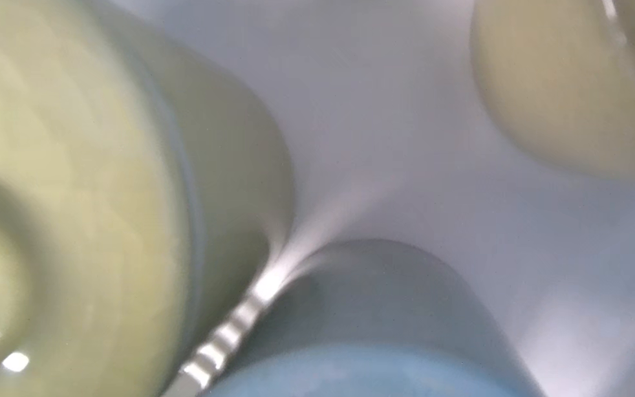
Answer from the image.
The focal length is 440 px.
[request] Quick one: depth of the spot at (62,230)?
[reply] Roughly 5.1 centimetres.
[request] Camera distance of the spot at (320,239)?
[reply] Roughly 14.2 centimetres.
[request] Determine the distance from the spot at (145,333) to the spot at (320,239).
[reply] Roughly 9.2 centimetres.
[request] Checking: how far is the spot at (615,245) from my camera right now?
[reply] Roughly 13.1 centimetres.
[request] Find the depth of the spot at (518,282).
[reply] Roughly 13.6 centimetres.
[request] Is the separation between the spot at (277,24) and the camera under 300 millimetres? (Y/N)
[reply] Y.
